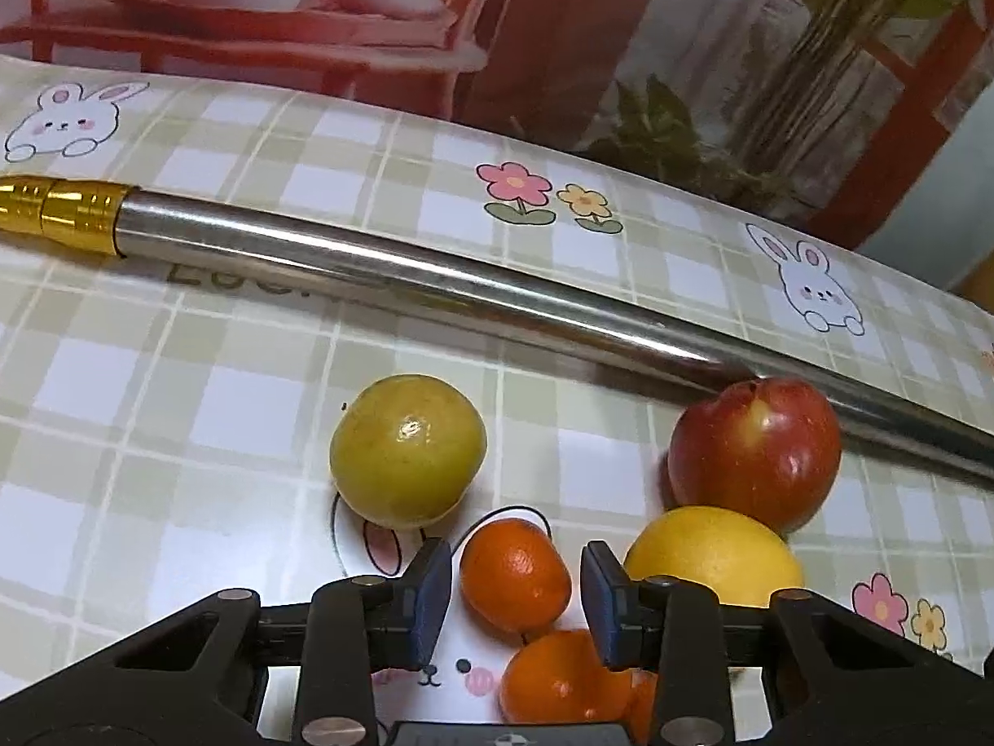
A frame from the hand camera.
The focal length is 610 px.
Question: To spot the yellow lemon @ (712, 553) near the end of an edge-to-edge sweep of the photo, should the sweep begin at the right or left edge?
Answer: Left

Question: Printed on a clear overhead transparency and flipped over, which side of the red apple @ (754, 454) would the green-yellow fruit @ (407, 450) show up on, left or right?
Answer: Right

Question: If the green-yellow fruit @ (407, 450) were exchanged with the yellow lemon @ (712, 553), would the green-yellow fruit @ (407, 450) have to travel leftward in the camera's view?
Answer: No

